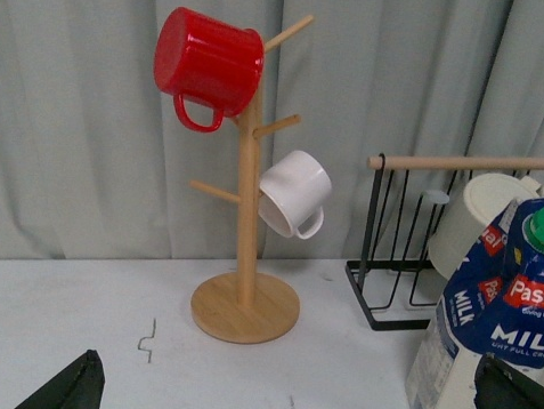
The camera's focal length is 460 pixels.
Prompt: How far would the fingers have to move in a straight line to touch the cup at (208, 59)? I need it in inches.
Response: 12.0

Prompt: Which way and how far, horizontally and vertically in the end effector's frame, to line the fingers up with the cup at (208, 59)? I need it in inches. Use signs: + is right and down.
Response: (-1.3, -1.1)

